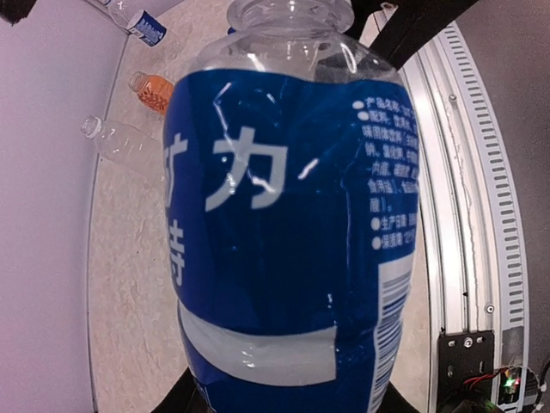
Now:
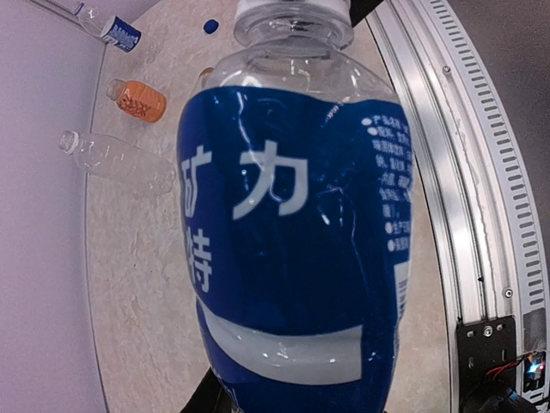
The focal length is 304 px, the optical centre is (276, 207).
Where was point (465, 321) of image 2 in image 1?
[447, 331]
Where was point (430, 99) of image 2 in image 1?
[434, 124]
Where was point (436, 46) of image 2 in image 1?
[446, 74]
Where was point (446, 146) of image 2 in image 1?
[445, 170]
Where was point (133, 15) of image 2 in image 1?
[159, 11]
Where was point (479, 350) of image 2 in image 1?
[458, 360]
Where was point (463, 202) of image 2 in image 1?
[455, 221]
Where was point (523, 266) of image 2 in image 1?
[506, 285]
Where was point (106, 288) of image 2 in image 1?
[106, 272]
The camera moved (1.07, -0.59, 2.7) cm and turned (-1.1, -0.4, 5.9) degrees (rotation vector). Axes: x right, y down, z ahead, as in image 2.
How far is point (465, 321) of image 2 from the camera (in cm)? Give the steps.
Same point in image 1: (447, 331)
Lens distortion: too large to triangulate
Depth ≈ 27.3 cm
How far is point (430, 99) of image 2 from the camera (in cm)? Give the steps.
Same point in image 1: (434, 124)
Lens distortion: too large to triangulate
Depth ≈ 32.2 cm
